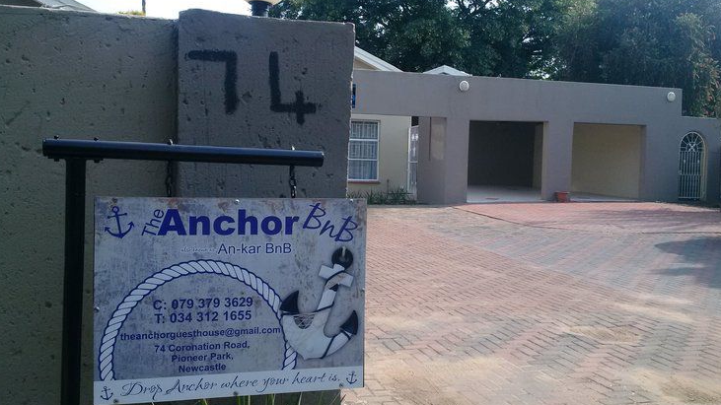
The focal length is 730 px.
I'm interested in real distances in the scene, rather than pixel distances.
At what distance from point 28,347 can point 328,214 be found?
1.73m

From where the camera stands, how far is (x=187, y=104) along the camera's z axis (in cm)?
358

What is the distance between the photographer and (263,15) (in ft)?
17.4

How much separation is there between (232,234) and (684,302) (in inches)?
283

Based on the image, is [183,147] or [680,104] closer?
[183,147]

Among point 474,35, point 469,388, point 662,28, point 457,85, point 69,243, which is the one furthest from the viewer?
point 474,35

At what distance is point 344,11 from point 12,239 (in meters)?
31.2

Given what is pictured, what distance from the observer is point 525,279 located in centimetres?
985

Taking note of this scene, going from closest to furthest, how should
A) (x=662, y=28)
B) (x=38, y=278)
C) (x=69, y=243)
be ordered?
(x=69, y=243) < (x=38, y=278) < (x=662, y=28)

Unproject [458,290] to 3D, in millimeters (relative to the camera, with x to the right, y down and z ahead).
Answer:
(1215, 1093, 9061)

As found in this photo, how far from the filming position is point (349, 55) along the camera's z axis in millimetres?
3825

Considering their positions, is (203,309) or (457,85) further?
(457,85)

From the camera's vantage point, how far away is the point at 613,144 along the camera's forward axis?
2452cm

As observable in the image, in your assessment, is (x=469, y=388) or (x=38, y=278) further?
(x=469, y=388)

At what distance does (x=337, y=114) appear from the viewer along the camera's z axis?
3.81 meters

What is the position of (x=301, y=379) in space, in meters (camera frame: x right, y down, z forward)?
(-0.25, 0.75, 3.05)

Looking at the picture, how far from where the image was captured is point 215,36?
360 cm

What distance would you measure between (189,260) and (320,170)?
113cm

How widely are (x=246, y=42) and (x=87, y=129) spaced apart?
2.97 feet

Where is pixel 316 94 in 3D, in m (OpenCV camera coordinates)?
(-0.23, -0.56, 3.77)

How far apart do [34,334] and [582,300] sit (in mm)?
6525

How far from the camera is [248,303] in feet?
9.74

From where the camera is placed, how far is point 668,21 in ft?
91.7
